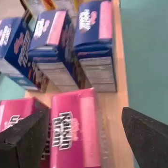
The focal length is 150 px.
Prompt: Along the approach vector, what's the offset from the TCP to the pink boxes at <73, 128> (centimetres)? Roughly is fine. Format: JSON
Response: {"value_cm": 1}

